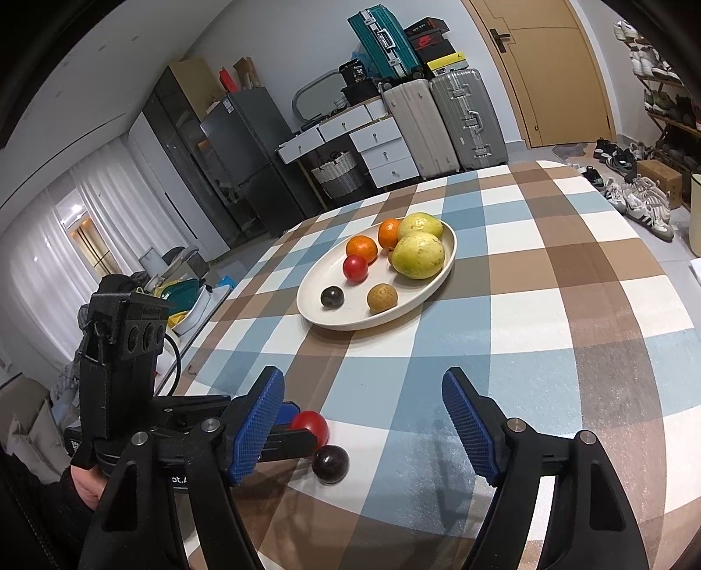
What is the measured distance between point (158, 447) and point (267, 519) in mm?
170

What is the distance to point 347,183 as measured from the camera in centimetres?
219.2

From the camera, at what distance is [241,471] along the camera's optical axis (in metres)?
0.065

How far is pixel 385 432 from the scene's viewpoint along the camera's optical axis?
0.197 m

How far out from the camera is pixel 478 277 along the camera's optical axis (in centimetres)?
27.9

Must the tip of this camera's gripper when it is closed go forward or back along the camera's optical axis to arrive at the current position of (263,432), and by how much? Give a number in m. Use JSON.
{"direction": "back", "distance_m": 0.040}

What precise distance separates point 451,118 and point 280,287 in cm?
184.0

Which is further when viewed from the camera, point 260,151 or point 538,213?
point 260,151

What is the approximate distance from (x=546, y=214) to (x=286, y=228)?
2732 millimetres

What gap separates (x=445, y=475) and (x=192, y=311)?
3.331 feet

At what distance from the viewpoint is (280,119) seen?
7.226ft

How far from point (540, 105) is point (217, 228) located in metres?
3.998

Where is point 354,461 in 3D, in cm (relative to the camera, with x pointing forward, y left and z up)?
(18.7, 0.7, -12.4)

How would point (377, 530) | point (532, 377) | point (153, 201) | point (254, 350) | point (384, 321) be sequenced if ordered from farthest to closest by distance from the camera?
1. point (153, 201)
2. point (254, 350)
3. point (384, 321)
4. point (532, 377)
5. point (377, 530)

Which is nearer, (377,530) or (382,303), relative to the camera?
(377,530)

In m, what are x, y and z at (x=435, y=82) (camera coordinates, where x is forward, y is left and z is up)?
(1.352, -0.507, 1.546)

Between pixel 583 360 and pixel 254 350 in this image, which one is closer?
pixel 583 360

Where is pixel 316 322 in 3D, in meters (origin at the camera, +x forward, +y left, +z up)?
(0.297, 0.052, -0.021)

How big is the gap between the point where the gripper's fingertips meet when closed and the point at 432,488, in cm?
10.1

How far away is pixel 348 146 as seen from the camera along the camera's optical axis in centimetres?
209.0

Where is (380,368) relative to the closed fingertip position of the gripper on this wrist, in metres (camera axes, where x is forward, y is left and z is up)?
(0.120, -0.015, -0.025)

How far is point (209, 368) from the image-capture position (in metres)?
0.390

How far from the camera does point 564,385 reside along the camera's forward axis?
151 mm

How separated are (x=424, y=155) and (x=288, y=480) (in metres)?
2.146

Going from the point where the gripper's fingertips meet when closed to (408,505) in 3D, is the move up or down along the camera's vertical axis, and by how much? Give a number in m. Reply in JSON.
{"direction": "down", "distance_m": 0.101}

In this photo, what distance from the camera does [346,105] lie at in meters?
1.836

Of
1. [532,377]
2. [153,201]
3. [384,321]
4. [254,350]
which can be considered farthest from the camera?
[153,201]
